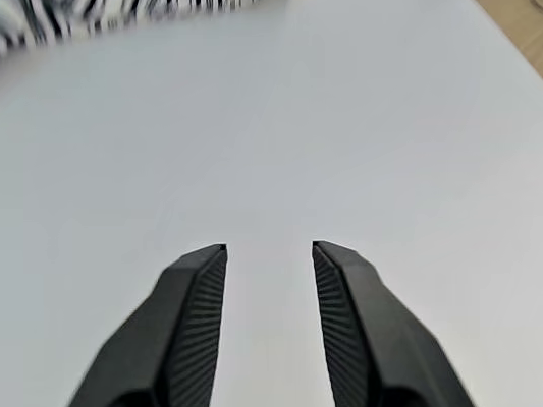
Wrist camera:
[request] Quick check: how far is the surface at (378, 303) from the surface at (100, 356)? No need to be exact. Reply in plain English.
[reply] The straight-line distance between the surface at (378, 303) and the surface at (100, 356) is 2 inches.
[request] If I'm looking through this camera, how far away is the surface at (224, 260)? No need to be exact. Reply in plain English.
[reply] From the viewpoint of this photo, the surface at (224, 260) is 4 inches away.
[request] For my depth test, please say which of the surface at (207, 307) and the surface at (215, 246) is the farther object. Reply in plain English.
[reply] For the surface at (207, 307) versus the surface at (215, 246), the deeper object is the surface at (215, 246).
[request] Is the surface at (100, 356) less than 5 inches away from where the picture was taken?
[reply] yep
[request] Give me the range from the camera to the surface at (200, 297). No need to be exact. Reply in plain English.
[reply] The camera depth at the surface at (200, 297) is 3 inches.
